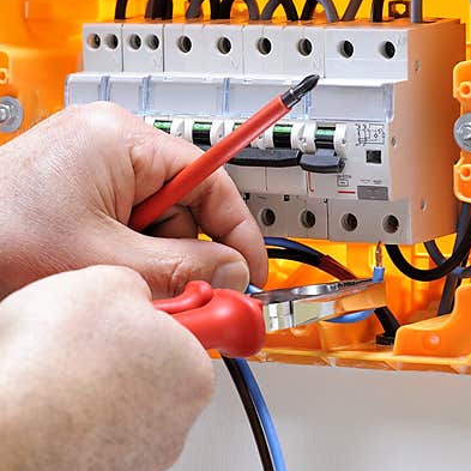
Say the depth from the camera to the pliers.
78.5 centimeters.
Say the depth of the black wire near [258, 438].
90.5 centimeters.
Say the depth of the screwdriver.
85.7 centimeters.
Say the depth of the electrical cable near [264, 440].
90.2 centimeters.
